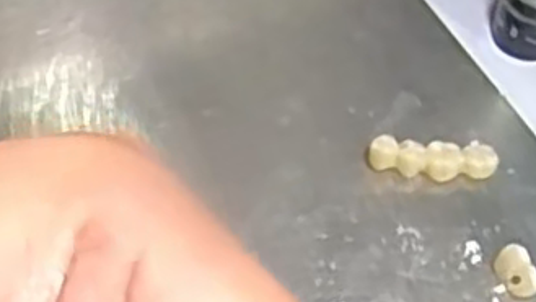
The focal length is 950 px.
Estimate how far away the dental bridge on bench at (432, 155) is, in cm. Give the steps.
Edges: (366, 155), (498, 166)
Actual size ~ 3.4 cm
Size in pixels = sqrt((498 - 366)**2 + (166 - 155)**2) = 132 px
Depth = focal length * actual size / size in pixels = 950 * 3.4 / 132 = 24.5 cm
